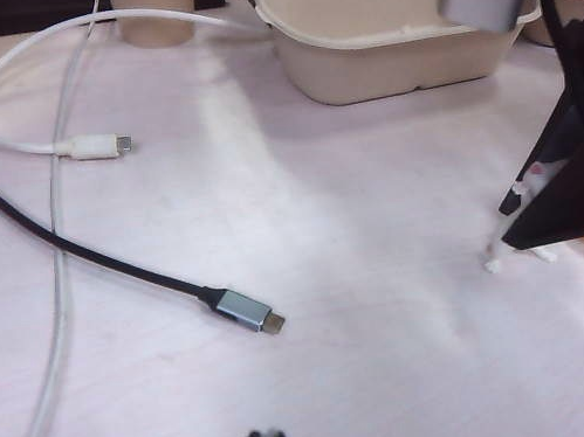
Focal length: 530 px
- Quick sanity check: the surface at (328, 82) more than 200 mm out from the camera?
= Yep.
- What's farther from the viewpoint: the surface at (335, 365) or the surface at (372, 179)?
= surface at (372, 179)
- What's the camera depth reading for the surface at (221, 401), in mm?
= 195
